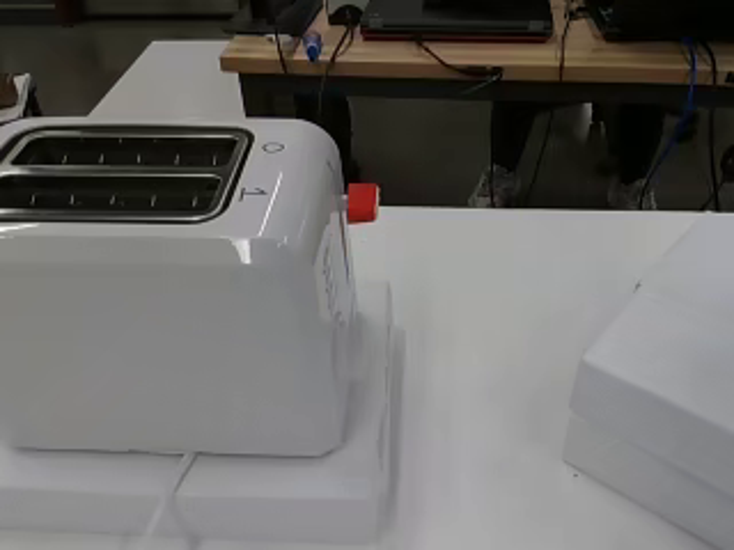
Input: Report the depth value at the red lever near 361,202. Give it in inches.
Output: 18.1 inches
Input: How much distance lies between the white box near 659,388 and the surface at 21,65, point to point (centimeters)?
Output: 346.6 centimeters
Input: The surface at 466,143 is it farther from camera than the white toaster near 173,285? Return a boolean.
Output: True
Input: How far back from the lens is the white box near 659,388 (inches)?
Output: 17.4 inches
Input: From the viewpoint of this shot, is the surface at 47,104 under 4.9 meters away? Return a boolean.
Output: True
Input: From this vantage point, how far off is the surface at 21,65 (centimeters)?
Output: 322.7 centimeters
